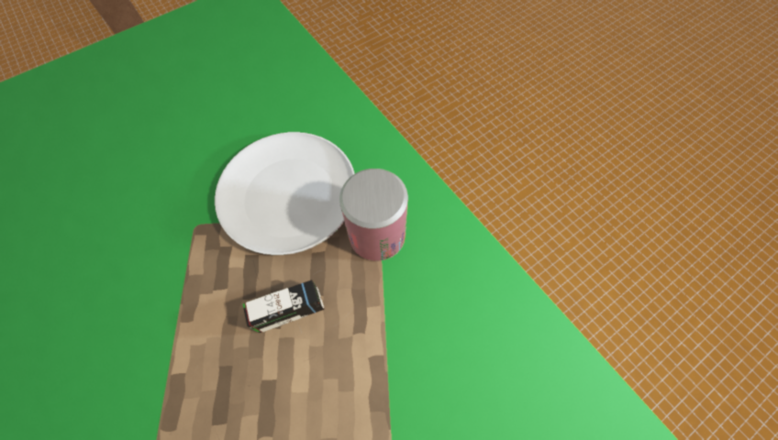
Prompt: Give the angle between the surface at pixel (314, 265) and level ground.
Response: 0 deg

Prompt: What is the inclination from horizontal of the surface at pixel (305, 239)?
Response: 22 deg

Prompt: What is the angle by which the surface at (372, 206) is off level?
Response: 0 deg

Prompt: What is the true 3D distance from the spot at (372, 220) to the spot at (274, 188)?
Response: 208 millimeters

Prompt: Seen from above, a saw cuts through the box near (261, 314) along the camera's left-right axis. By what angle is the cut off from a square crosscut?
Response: 71 deg

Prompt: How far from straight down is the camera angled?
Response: 26 deg

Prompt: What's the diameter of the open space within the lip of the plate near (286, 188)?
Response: 185 millimeters

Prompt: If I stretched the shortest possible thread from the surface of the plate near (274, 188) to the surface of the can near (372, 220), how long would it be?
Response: 5 millimeters

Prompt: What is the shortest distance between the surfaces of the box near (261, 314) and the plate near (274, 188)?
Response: 48 millimeters

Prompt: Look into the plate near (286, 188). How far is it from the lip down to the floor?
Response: 21 millimeters

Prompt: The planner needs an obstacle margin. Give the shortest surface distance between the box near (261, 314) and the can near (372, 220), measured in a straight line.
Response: 66 millimeters

